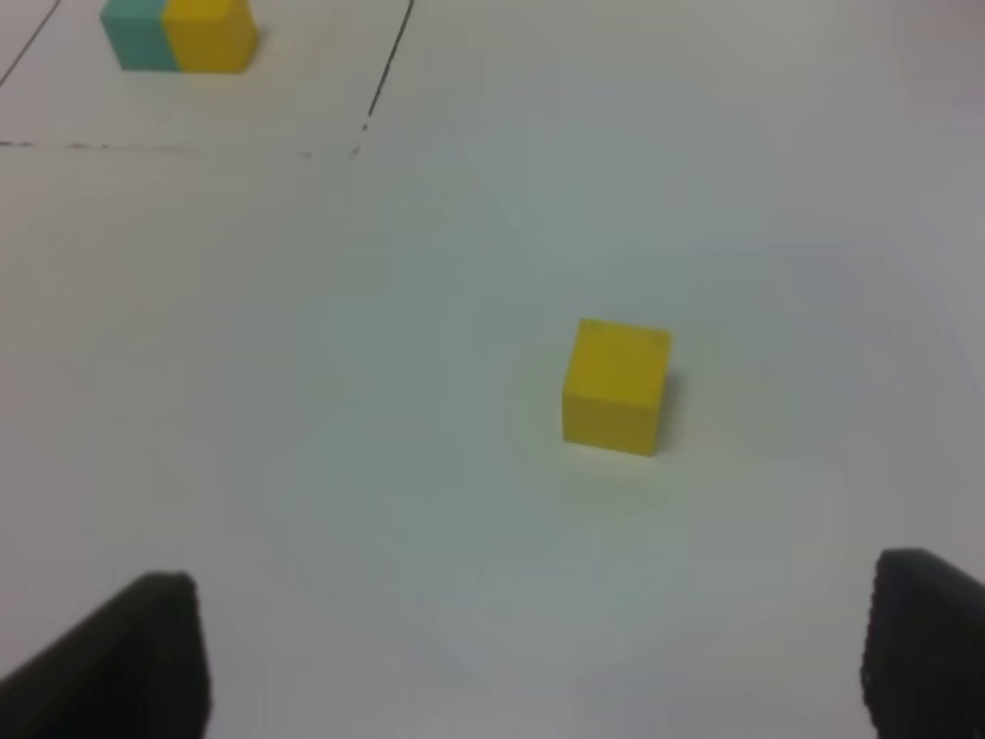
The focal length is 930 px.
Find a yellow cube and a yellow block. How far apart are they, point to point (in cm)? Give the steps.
Yellow cube: pixel (617, 370), depth ≈ 39.3 cm
Yellow block: pixel (210, 31), depth ≈ 57.4 cm
Offset in the image plane ≈ 30.4 cm
Depth offset = 57.4 − 39.3 = 18.1 cm
Straight-line distance = √(offset in the image plane² + depth offset²) = √(30.4² + 18.1²) = 35.4 cm
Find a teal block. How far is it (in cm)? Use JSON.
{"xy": [142, 46], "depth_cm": 58.9}
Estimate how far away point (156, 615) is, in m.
0.104
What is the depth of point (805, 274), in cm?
46.9
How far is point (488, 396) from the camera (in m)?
0.432
